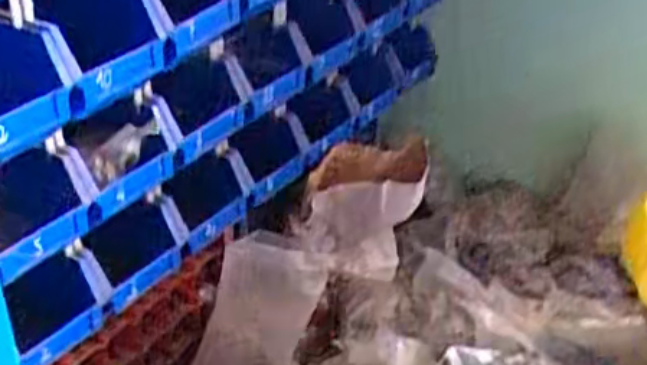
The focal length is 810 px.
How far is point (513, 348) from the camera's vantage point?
3.405ft

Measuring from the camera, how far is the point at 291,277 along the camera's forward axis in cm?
111.4

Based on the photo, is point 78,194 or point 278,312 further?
point 278,312

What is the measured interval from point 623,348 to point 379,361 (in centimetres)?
52.2

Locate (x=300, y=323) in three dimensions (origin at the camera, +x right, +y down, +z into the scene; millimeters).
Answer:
(-33, 196, 1122)

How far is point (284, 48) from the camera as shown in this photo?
1.141 meters

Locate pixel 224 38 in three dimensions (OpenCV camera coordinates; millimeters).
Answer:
(-136, -193, 1099)

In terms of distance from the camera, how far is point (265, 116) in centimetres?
122.7

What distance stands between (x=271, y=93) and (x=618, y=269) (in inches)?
26.20

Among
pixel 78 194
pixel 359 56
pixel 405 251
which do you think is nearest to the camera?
pixel 78 194

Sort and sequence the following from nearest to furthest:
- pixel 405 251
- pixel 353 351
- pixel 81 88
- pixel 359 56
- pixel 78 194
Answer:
pixel 81 88
pixel 78 194
pixel 353 351
pixel 359 56
pixel 405 251

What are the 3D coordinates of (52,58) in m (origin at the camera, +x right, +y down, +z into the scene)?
(-0.283, -0.131, 0.825)

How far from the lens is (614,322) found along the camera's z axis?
1406 millimetres

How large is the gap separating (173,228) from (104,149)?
0.192 meters

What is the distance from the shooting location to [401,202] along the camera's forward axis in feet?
4.400

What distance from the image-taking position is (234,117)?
1108 mm

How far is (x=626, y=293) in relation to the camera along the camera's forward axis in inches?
55.96

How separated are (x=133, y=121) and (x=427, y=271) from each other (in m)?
0.591

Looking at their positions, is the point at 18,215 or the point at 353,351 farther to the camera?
the point at 353,351

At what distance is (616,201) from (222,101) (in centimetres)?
69.4

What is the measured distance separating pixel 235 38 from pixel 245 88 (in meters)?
0.101

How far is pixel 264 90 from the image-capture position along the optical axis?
119.5 centimetres

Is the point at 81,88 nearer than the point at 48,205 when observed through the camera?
Yes
